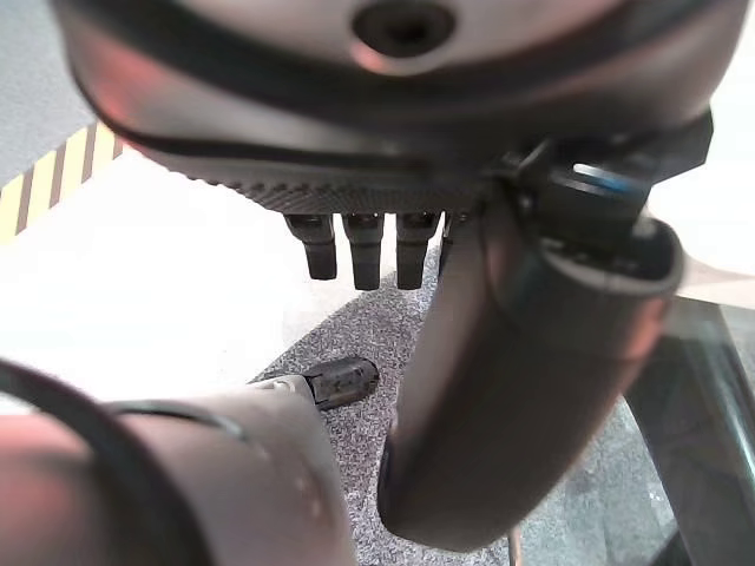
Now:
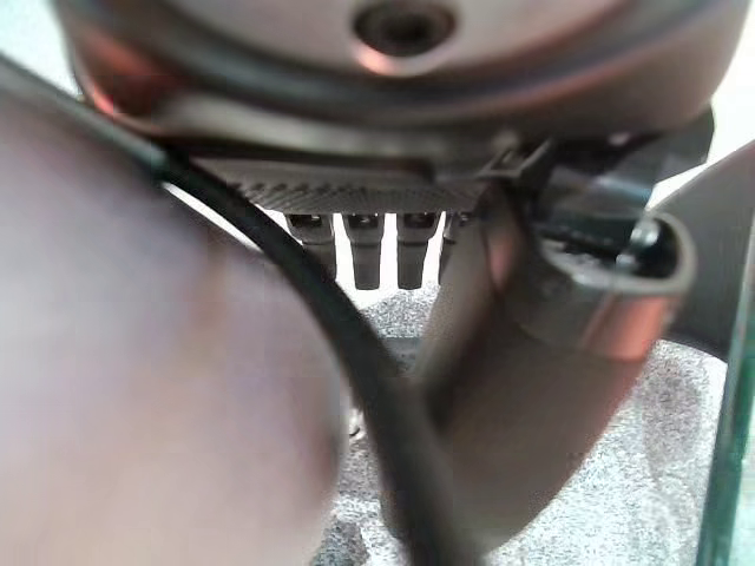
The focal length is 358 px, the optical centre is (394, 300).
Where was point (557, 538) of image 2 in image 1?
hidden
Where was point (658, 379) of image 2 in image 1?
hidden
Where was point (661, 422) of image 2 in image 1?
hidden
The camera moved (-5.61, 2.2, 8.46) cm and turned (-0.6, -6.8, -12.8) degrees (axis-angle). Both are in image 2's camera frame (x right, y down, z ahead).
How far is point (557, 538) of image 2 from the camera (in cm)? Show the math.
Same point in image 1: hidden, so can't triangulate
Depth by eye: about 47.8 cm
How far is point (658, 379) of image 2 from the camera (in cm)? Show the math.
Same point in image 1: hidden, so can't triangulate
Depth by eye: about 52.3 cm
